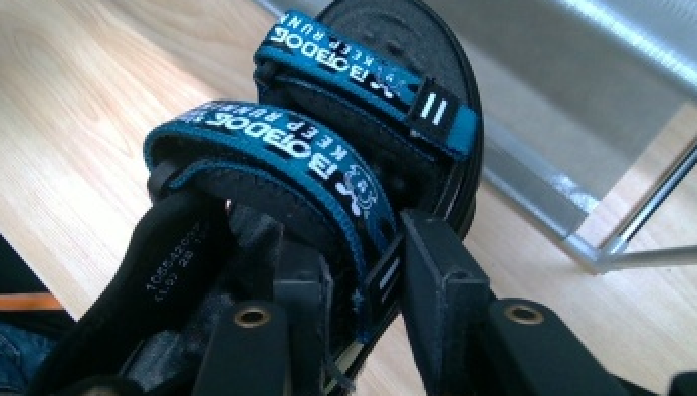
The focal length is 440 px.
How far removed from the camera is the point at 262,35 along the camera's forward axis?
1.228ft

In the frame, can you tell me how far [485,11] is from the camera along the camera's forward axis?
36.4 cm

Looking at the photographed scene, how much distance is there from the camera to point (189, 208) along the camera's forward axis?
0.096 m

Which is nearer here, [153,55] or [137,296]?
[137,296]

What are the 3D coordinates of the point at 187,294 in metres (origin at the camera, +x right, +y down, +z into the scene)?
(-0.040, 0.024, 0.105)

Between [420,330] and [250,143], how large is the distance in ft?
0.161

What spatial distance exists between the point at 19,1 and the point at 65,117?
13.3 cm

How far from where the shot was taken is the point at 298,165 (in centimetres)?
8.6

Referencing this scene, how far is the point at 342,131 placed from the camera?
0.421 ft

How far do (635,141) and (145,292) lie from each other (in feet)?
1.177

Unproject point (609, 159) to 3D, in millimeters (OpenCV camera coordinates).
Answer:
(193, -28, 334)

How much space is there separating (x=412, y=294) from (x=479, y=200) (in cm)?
26.2

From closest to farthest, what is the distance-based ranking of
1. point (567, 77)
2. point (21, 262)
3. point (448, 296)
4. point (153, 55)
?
point (448, 296)
point (567, 77)
point (153, 55)
point (21, 262)

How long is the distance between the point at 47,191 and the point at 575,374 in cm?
41.6

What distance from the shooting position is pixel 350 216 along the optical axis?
0.088m

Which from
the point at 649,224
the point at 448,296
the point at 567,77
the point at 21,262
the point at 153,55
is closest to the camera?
the point at 448,296

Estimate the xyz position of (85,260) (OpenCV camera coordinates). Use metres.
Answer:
(-0.216, 0.051, 0.343)

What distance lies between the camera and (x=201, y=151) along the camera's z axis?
0.307 feet

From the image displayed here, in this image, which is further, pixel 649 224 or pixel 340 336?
pixel 649 224

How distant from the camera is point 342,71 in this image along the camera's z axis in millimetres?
116

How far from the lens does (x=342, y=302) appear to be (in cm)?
9.1

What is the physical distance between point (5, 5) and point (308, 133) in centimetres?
47.1

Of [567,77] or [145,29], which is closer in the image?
[567,77]
